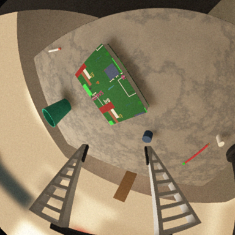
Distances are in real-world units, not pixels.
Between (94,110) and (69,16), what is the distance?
1.622m

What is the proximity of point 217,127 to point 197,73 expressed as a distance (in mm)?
153

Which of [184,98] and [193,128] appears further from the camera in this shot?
[193,128]

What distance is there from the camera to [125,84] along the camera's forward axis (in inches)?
8.34

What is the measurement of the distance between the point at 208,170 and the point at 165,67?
0.418 m

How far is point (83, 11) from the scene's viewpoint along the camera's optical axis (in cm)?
45.7

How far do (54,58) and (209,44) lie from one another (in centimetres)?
46.5

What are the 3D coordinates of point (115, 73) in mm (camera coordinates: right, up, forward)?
(-5, 94, 207)

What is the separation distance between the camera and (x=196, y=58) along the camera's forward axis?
13.2cm

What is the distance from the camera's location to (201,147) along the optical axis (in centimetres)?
22.7

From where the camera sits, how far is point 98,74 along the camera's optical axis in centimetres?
22.7

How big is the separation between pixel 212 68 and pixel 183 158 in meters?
0.291

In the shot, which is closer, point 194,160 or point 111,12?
point 194,160

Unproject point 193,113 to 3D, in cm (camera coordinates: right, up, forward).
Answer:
(17.7, 0.9, 19.6)

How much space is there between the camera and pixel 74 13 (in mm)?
802

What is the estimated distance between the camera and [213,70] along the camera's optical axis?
12.3 cm

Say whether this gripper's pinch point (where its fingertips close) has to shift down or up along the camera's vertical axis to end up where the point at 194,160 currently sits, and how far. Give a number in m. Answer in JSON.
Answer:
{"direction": "down", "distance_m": 0.118}

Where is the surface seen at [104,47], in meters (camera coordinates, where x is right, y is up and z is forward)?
(-0.029, 0.150, 0.185)

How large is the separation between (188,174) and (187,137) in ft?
0.751

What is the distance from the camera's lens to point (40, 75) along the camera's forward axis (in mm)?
408

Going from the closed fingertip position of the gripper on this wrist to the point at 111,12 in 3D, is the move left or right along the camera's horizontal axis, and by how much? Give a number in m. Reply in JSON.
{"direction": "left", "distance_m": 0.075}

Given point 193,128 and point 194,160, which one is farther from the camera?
point 194,160

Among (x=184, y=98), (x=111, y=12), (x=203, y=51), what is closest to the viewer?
(x=203, y=51)

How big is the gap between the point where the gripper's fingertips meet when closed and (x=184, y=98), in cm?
18.3

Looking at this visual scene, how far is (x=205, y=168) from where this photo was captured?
256mm

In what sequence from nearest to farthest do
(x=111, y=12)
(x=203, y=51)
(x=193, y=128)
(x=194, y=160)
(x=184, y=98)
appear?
(x=203, y=51), (x=184, y=98), (x=193, y=128), (x=194, y=160), (x=111, y=12)

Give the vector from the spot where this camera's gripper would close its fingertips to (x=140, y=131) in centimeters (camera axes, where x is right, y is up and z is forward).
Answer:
(7.1, -0.8, 19.0)
